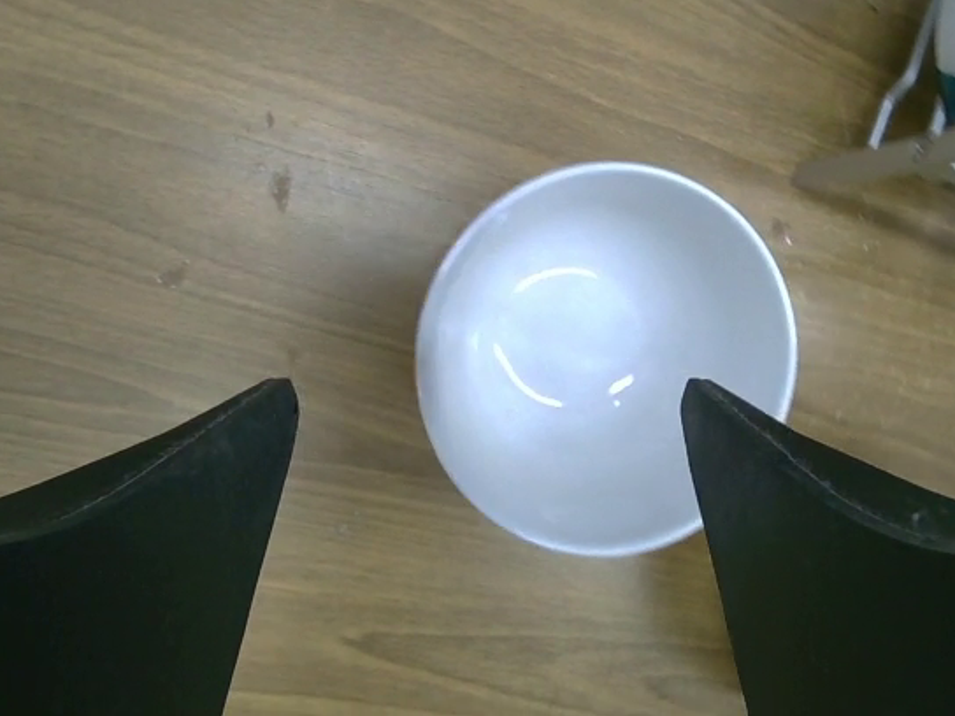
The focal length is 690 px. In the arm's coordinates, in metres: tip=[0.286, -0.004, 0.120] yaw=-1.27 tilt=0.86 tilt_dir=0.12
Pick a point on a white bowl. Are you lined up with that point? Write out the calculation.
White bowl: pixel (608, 283)
Where the gripper would land if lowered straight down: (453, 363)
Error right in the picture ≈ 0.057 m
Error up in the picture ≈ 0.024 m
Picture right, in the arm's axes = (cos(yaw), sin(yaw)) = (cos(-1.27), sin(-1.27)) = (0.296, -0.955)
Picture up, in the arm's axes = (-sin(yaw), cos(yaw)) = (0.955, 0.296)
Move = error right × picture right + error up × picture up = 0.057 × (0.296, -0.955) + 0.024 × (0.955, 0.296) = (0.040, -0.047) m
New position = tip + move = (0.286, -0.004) + (0.040, -0.047) = (0.326, -0.051) m
Distance to move = √(0.040² + (-0.047)²) = 0.062 m
Lined up (within 0.02 m)? 0.062 ≥ 0.02, so no
